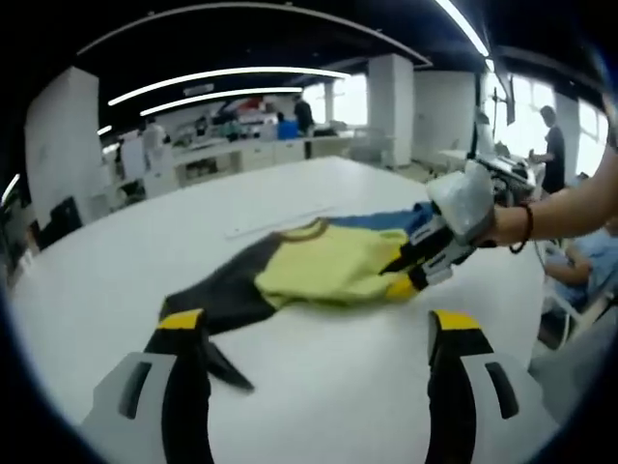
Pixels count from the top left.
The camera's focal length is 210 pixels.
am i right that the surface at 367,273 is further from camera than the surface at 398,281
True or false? true
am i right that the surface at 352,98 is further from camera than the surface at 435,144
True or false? true
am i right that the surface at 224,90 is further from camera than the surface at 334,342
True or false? true
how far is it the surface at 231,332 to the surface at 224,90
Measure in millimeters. approx. 6148 millimeters
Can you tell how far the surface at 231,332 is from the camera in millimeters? approx. 234 millimeters
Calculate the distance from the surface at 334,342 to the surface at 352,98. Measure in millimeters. approx. 5522 millimeters
